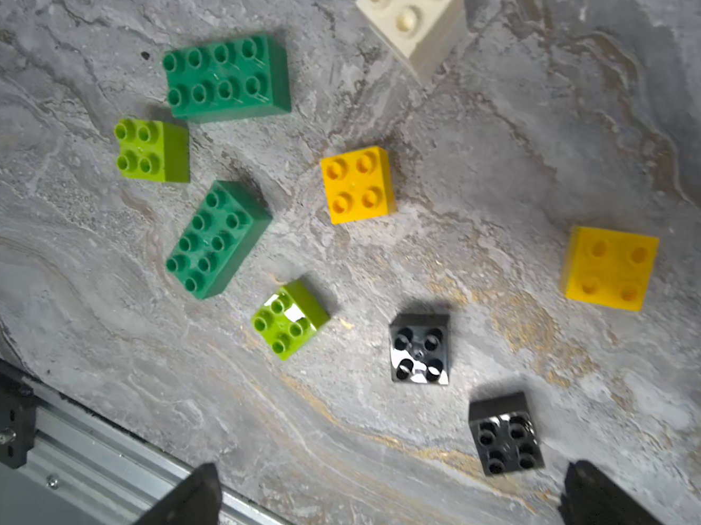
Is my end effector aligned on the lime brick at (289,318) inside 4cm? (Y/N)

N

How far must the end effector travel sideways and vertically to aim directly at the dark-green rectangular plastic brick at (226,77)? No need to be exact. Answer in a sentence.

The horizontal and vertical correction to target the dark-green rectangular plastic brick at (226,77) is 9cm to the left and 9cm up.

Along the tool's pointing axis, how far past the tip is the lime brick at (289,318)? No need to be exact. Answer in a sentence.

Counting only the direction the gripper points, the lime brick at (289,318) is ahead of the jaw tips by 11cm.

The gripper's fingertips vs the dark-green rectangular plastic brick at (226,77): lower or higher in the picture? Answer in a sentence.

In the picture, the gripper's fingertips appear lower than the dark-green rectangular plastic brick at (226,77).

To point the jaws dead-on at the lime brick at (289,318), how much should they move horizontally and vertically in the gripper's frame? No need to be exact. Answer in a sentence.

The in-plane displacement from the gripper axis to the lime brick at (289,318) amounts to 6cm to the left and 2cm down.

